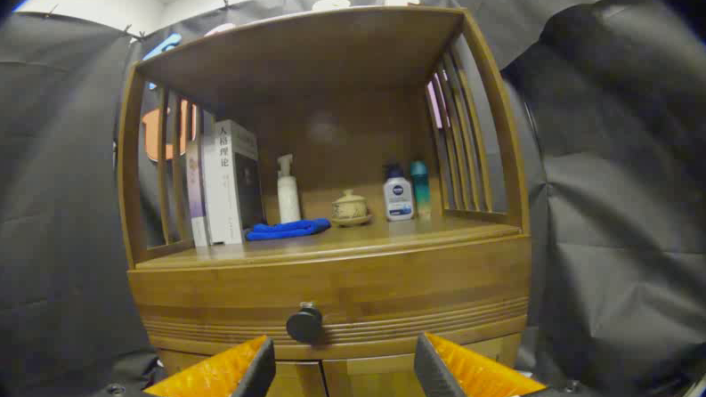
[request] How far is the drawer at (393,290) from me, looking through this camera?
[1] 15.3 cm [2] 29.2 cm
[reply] [2]
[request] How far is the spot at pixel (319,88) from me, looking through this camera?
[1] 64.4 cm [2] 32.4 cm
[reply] [1]
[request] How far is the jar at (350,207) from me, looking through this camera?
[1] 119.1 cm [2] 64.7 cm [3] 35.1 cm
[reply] [2]
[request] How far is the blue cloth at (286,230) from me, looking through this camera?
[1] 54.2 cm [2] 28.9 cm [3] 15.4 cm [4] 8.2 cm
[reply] [1]
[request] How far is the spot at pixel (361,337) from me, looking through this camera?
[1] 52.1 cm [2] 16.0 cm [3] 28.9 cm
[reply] [3]
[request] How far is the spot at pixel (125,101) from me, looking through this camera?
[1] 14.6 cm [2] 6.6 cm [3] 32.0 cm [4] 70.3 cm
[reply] [3]
